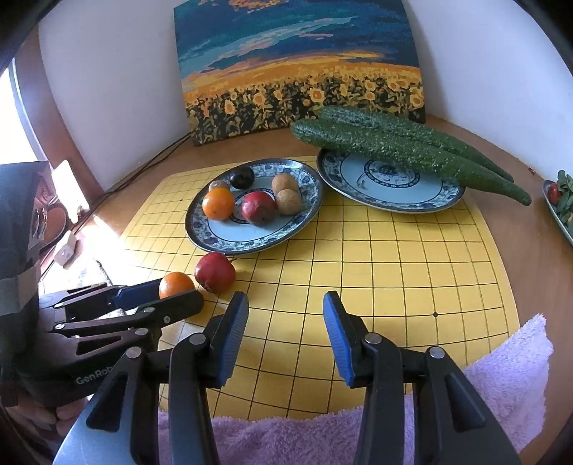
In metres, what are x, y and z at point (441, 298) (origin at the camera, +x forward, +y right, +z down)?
(0.130, 0.114, 0.043)

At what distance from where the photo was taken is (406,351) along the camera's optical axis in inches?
2.80

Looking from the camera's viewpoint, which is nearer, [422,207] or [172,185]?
[422,207]

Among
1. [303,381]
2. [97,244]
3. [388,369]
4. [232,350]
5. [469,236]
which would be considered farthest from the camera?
[97,244]

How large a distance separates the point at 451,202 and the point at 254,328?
8.03 inches

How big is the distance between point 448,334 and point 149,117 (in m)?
0.654

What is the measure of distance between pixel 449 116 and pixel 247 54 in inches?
17.51

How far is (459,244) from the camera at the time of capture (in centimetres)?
15.4

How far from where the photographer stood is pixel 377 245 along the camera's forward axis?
17.3 centimetres

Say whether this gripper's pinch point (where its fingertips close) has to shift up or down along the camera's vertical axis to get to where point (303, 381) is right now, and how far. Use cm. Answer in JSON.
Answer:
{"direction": "down", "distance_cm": 5.1}

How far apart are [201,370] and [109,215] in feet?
1.400

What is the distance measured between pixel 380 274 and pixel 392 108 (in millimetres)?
354

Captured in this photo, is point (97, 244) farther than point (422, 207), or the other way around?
point (97, 244)

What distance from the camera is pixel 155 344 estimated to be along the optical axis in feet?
0.307

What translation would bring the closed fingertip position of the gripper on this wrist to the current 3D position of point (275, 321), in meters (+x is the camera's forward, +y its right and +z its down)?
(0.019, -0.009, 0.021)

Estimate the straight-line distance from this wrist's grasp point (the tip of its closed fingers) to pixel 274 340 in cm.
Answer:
3.4

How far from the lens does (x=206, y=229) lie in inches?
8.58

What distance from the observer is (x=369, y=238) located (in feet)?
0.589

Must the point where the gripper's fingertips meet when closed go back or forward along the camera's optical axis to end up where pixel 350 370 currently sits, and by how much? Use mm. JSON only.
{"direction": "back", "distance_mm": 64}

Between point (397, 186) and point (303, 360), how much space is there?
18.9cm

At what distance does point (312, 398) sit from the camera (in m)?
0.109

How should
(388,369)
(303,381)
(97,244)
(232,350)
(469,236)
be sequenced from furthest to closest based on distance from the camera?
(97,244), (469,236), (303,381), (232,350), (388,369)

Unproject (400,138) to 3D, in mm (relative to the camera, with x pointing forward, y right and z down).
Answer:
(189, 118, -106)

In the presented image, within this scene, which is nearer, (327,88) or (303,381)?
(303,381)

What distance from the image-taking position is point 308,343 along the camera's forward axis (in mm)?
133

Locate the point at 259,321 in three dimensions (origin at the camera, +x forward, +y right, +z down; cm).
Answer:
(15.0, -2.0, 5.8)

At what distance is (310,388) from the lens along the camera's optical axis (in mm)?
113
